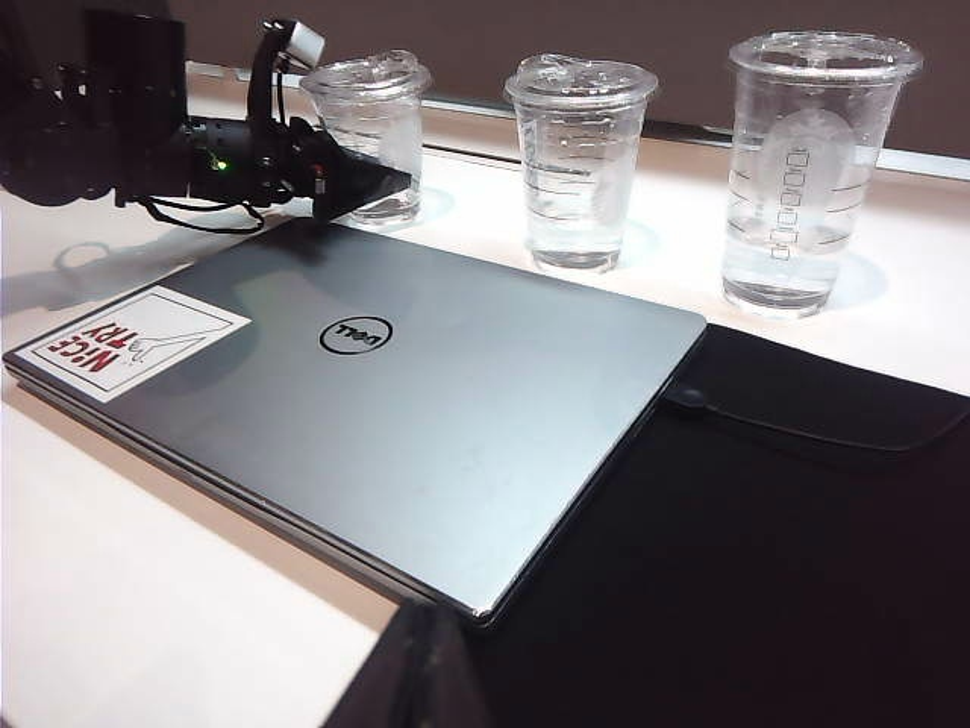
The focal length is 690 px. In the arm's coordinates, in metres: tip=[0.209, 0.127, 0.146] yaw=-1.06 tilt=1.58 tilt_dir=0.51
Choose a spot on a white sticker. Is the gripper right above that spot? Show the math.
White sticker: pixel (128, 342)
Where the gripper would land: below the image
Error right in the image: about -0.198 m
Error up in the image: about 0.263 m
Image right, in the arm's axes = (cos(yaw), sin(yaw)) = (cos(-1.06), sin(-1.06)) = (0.489, -0.872)
Image up, in the arm's axes = (-sin(yaw), cos(yaw)) = (0.872, 0.489)
Move = error right * image right + error up * image up = -0.198 * (0.489, -0.872) + 0.263 * (0.872, 0.489) = (0.133, 0.301) m
Goal = tip + move = (0.209, 0.127) + (0.133, 0.301) = (0.342, 0.428) m
Length of the move = sqrt(0.133^2 + 0.301^2) = 0.329 m
Lined up (within 0.02 m)? 0.329 >= 0.02, so no
